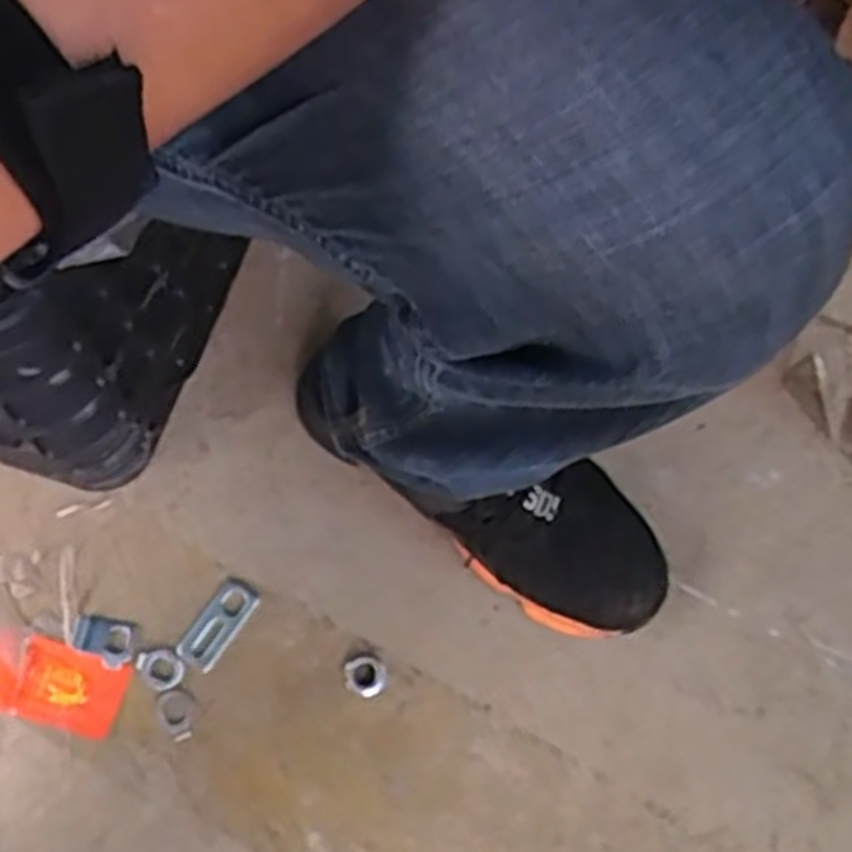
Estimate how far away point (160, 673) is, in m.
0.655
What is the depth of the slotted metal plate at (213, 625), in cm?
66.4
